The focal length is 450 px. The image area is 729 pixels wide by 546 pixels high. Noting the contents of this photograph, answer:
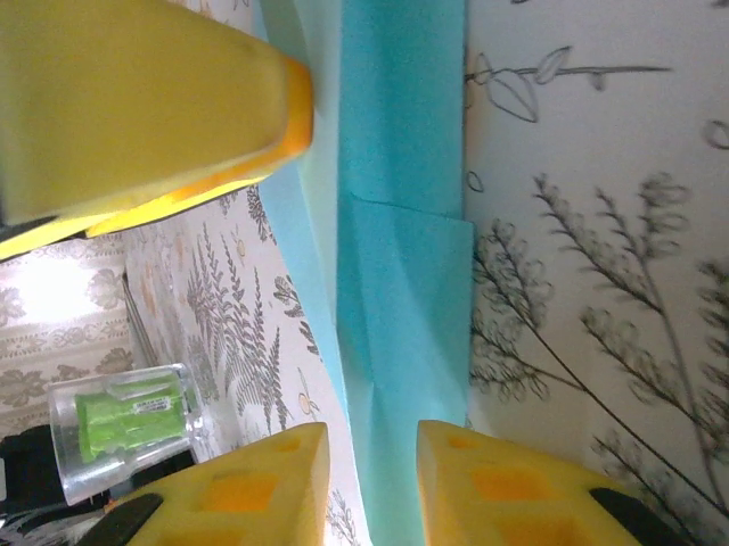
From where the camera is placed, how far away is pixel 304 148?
0.270 feet

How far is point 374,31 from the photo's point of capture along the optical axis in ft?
0.268

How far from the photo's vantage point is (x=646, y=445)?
2.50 inches

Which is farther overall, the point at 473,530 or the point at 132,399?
the point at 132,399

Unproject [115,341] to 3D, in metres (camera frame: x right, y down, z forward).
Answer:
(-0.404, 0.111, 0.706)

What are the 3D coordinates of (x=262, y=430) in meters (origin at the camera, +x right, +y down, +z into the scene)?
(-0.051, 0.076, 0.213)

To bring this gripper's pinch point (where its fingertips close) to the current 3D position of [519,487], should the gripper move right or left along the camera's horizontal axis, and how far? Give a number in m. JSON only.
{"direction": "right", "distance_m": 0.023}

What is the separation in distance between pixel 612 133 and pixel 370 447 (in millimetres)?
82

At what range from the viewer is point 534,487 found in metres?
0.068

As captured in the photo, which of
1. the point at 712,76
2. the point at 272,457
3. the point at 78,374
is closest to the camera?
the point at 712,76

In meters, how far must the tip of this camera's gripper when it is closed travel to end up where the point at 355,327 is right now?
0.024

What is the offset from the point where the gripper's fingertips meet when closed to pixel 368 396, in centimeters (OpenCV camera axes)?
(-0.1, -0.7, 0.8)

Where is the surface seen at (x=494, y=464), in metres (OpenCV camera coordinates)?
(0.020, 0.031, 0.071)

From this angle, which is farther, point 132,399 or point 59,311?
point 59,311

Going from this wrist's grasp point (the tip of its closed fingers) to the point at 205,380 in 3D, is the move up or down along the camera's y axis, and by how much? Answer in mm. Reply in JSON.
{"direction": "down", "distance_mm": 37}

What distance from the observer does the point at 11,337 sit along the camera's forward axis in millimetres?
618

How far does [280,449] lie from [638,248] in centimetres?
6.5

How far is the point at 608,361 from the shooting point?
0.066 metres

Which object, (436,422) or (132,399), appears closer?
(436,422)

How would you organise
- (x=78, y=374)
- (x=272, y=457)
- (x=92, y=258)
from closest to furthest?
1. (x=272, y=457)
2. (x=92, y=258)
3. (x=78, y=374)

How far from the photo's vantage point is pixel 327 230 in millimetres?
97

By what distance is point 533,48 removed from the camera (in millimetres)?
68

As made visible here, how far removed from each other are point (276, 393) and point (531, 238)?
0.474ft

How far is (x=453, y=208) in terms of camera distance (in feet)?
0.277

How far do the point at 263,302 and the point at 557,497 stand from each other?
0.464 ft

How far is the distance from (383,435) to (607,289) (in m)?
0.061
